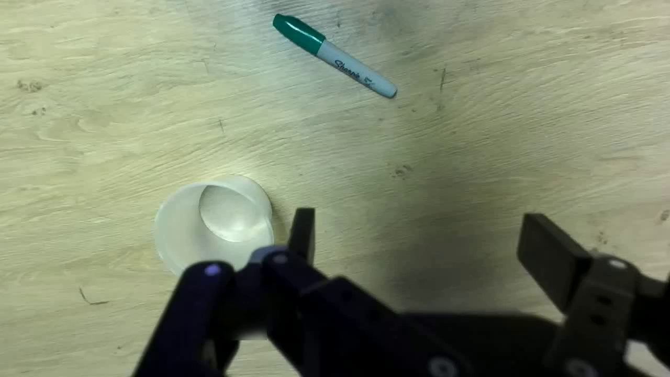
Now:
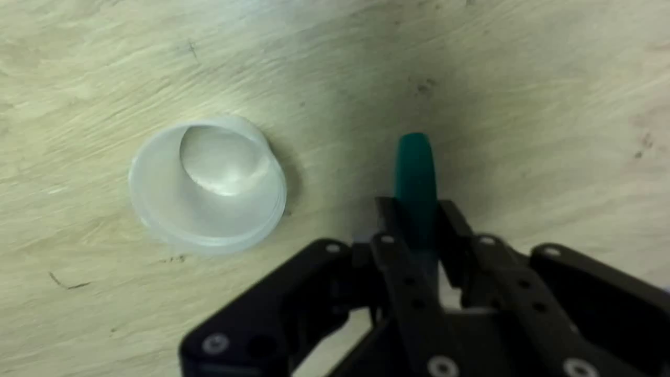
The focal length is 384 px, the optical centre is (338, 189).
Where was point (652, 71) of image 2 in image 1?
[601, 178]
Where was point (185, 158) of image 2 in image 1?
[203, 207]
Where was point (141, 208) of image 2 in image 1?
[160, 241]
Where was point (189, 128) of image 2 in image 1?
[207, 185]
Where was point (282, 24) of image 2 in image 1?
[291, 113]
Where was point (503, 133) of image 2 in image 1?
[468, 216]
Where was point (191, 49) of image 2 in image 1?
[220, 125]
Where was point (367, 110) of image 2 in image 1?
[352, 185]
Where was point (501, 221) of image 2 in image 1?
[468, 294]
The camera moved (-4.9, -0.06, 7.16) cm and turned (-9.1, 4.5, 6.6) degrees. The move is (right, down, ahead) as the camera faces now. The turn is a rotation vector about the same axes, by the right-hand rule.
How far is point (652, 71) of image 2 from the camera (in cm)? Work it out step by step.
Match in image 1: (601, 178)
Lens distortion: small
Without the rotation = (601, 178) rotated by (9.1, -4.5, -6.6) degrees = (558, 90)
Shift in x = 558 − 652 = -94 px
Pixels from centre = 558 − 338 = 220 px
Depth = (focal length × move right − pixels from centre × move ahead) ÷ shift = (384 × (-4.9) − 220 × 7.16) ÷ (-94) = (-1881.6 − 1575.2) ÷ (-94) = -3456.8 ÷ (-94) = 36.8 cm
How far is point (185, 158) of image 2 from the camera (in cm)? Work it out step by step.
Match in image 1: (203, 207)
Lens distortion: small
Without the rotation = (203, 207) rotated by (9.1, -4.5, -6.6) degrees = (167, 163)
Shift in x = 167 − 185 = -18 px
Pixels from centre = 167 − 338 = -171 px
Depth = (focal length × move right − pixels from centre × move ahead) ÷ shift = (384 × (-4.9) − (-171) × 7.16) ÷ (-18) = (-1881.6 − (-1224.36)) ÷ (-18) = -657.24 ÷ (-18) = 36.5 cm
